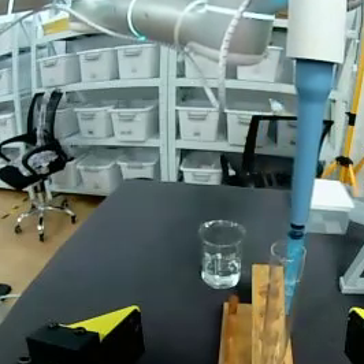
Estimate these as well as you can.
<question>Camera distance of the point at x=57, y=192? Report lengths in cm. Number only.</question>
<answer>251.1</answer>
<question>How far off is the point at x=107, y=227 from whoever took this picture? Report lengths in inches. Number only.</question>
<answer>22.4</answer>
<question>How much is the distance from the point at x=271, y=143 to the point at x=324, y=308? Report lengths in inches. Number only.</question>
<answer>54.8</answer>
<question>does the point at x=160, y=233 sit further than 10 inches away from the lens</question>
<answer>yes</answer>
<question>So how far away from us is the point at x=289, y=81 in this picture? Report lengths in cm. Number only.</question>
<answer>173.5</answer>
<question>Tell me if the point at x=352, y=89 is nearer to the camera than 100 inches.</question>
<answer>yes</answer>
